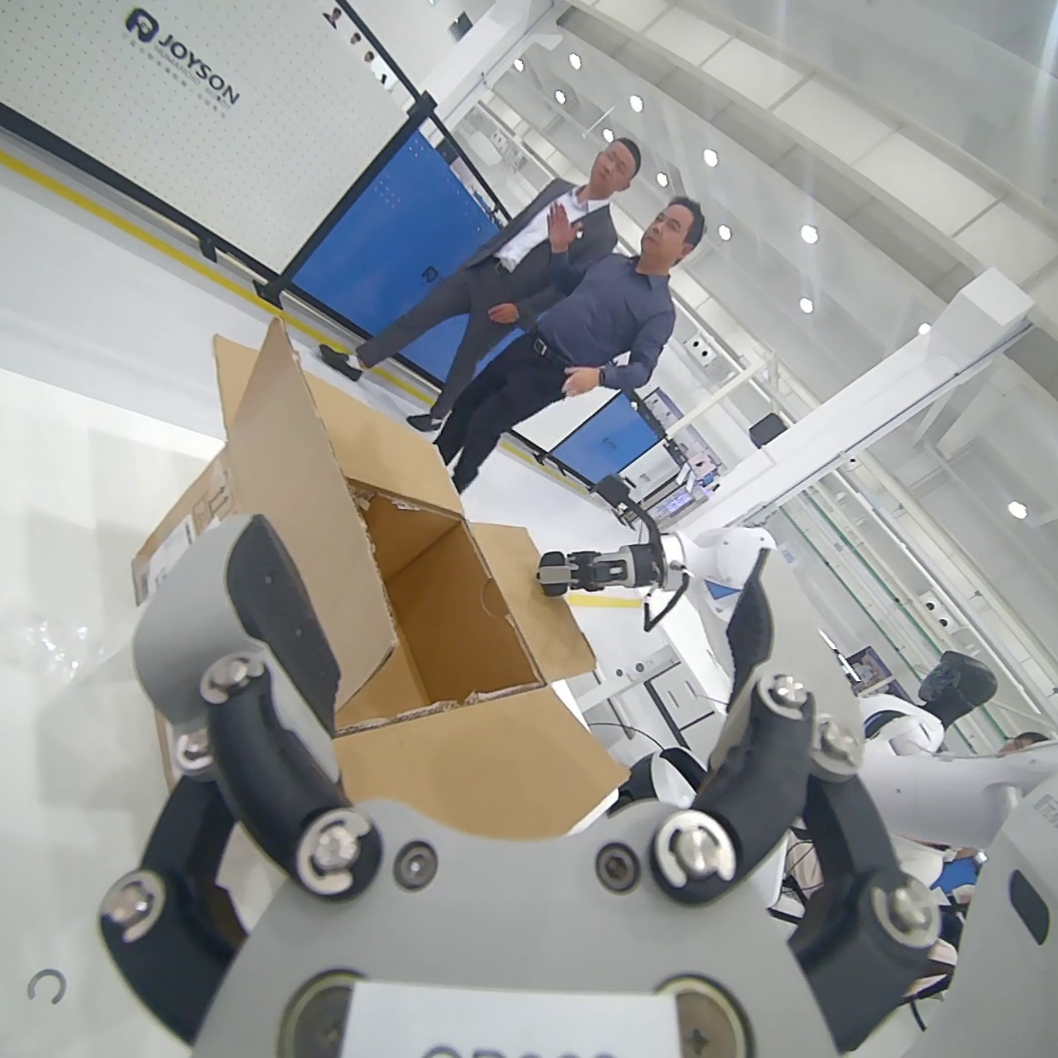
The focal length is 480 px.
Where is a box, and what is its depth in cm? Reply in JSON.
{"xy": [436, 615], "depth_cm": 62.7}
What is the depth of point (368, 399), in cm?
259.6
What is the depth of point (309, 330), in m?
2.527
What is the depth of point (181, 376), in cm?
155.0
